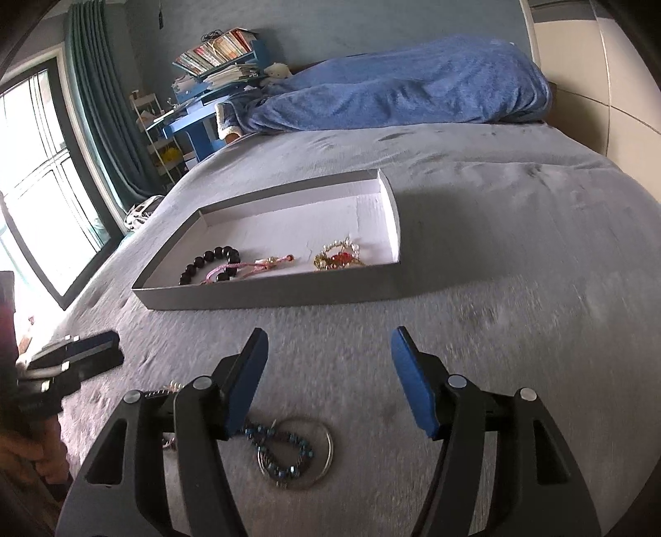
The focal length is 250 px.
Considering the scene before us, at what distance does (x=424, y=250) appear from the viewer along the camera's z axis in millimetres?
225

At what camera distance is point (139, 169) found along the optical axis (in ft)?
4.94

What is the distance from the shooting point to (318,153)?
0.56 meters

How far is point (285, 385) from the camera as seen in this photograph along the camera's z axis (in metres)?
0.16

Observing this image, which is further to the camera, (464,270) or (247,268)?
(247,268)

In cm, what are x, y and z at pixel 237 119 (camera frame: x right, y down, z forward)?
(-38.3, -64.6, 89.5)

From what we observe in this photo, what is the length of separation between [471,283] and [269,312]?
0.17 meters

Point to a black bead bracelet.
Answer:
(208, 257)

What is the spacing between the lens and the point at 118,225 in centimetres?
155.7

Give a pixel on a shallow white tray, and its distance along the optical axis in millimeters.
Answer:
[265, 294], 200 millimeters

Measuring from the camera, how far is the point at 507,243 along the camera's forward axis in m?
0.20

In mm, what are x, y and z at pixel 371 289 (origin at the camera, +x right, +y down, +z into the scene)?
(32, 13, 185)

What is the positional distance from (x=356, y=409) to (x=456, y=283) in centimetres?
12.4

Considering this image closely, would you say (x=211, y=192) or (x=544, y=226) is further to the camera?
(x=211, y=192)

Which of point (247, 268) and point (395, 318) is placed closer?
point (395, 318)

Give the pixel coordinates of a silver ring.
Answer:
[288, 455]

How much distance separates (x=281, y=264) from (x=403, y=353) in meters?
0.18

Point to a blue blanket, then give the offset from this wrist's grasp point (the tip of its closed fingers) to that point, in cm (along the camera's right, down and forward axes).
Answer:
(393, 90), offset (23.9, -69.3, 60.0)

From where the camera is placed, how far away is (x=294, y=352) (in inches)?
6.89

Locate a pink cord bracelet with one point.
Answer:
(247, 266)

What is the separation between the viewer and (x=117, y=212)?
1465mm
